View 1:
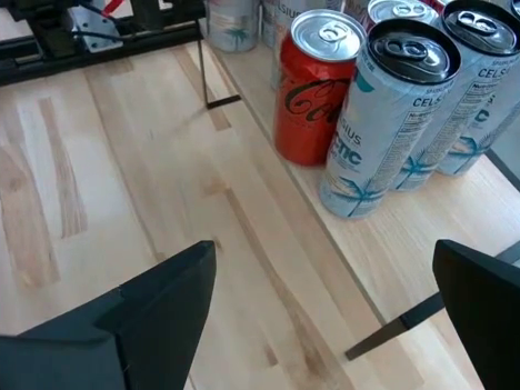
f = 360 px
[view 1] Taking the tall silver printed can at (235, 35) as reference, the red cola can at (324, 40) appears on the right side in the photo.
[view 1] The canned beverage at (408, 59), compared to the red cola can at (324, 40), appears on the right side in the image.
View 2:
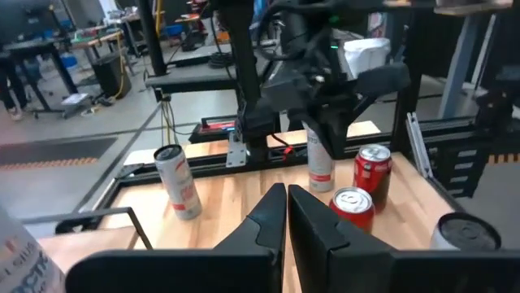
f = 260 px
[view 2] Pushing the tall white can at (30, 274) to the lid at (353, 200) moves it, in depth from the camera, farther
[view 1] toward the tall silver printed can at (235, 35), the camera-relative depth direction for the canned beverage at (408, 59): farther
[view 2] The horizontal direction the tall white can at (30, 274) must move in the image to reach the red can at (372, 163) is right.
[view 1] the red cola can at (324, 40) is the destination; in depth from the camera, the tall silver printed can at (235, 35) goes closer
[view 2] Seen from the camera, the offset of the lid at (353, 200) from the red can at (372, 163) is 6 centimetres left, 5 centimetres down and 8 centimetres back.
